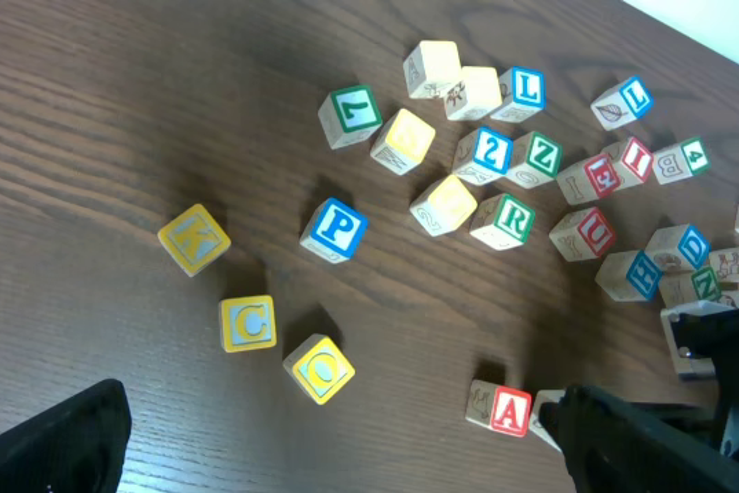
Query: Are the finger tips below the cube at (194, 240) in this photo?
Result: yes
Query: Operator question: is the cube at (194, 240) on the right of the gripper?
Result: no
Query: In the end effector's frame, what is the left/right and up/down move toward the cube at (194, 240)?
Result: left 8.2cm and down 3.5cm
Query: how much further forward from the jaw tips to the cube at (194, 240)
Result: roughly 15.9cm
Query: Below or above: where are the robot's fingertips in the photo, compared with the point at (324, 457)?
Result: above
